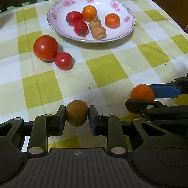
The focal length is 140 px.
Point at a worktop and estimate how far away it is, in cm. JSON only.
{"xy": [106, 67], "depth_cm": 23.5}
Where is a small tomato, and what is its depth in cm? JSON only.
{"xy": [63, 61], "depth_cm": 21.5}
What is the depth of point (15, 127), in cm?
8.2
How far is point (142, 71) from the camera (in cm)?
22.9
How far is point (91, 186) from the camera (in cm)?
3.9
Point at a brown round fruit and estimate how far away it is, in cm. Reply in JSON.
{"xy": [77, 115], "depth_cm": 14.1}
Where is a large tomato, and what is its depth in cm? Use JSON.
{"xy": [45, 48], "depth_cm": 21.2}
